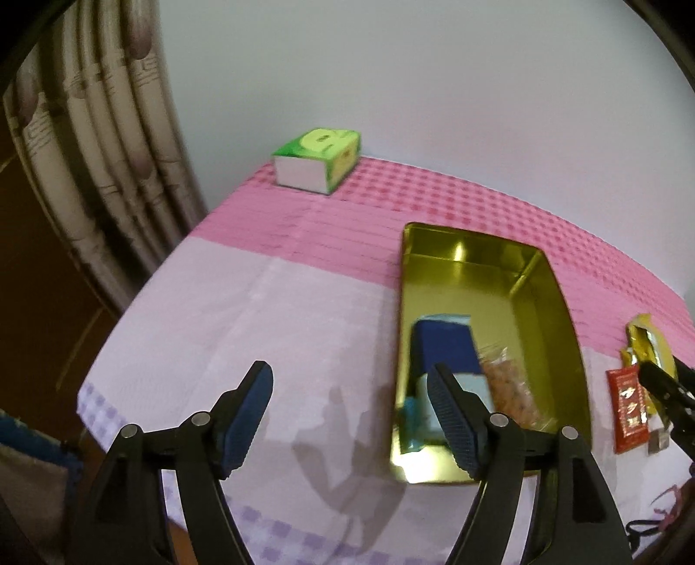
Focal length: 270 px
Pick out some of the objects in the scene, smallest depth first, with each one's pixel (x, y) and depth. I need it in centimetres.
1. clear plastic snack bag: [511, 395], 17.8 cm
2. gold metal tray: [510, 290], 27.1 cm
3. green tissue pack: [317, 161], 33.7 cm

